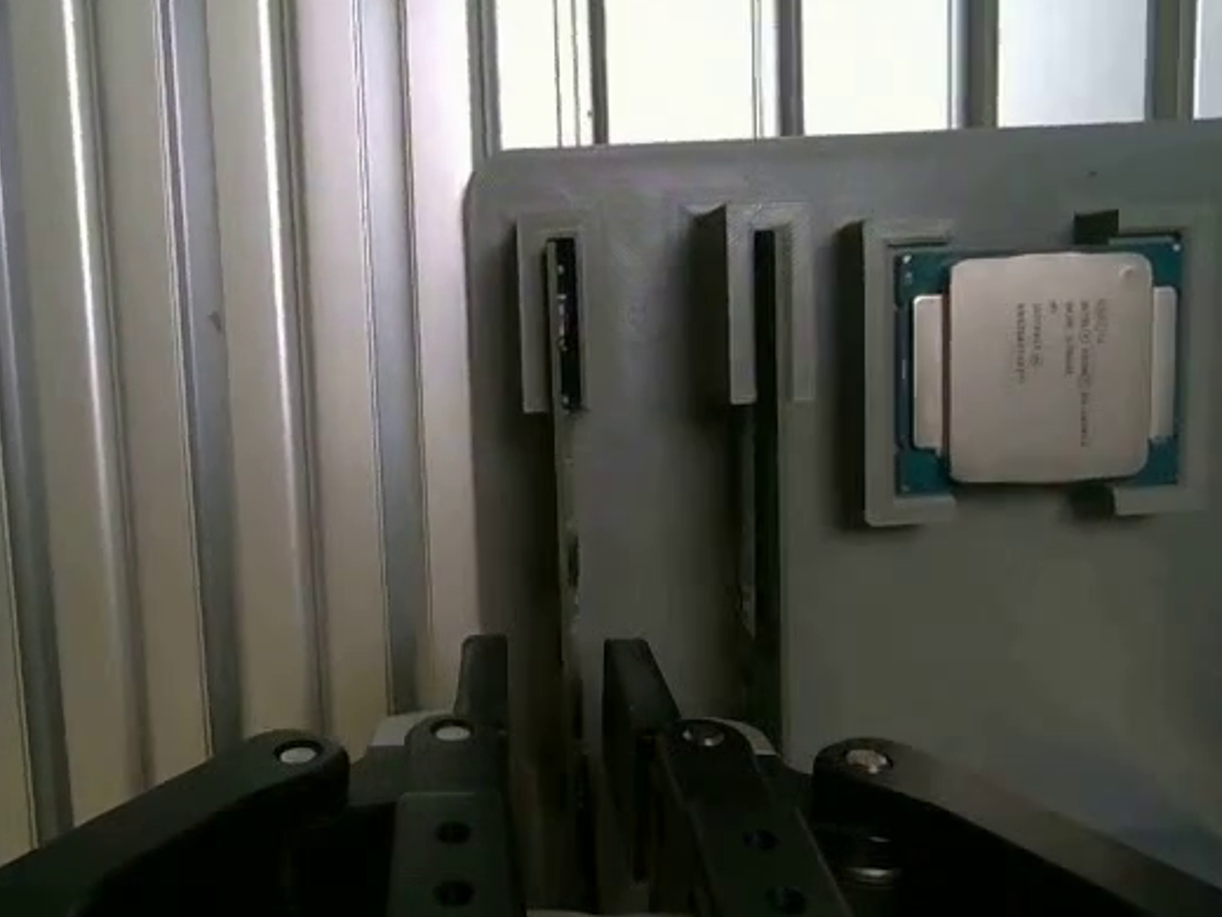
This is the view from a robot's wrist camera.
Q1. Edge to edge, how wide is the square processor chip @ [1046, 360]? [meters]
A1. Best guess: 0.04 m.

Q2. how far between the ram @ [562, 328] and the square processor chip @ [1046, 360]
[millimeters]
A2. That's roughly 90 mm.

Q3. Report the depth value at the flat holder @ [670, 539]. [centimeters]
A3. The depth is 19 cm.

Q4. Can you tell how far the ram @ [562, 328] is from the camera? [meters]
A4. The ram @ [562, 328] sits about 0.16 m away.

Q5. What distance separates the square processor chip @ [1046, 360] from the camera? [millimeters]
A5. The square processor chip @ [1046, 360] sits about 169 mm away.

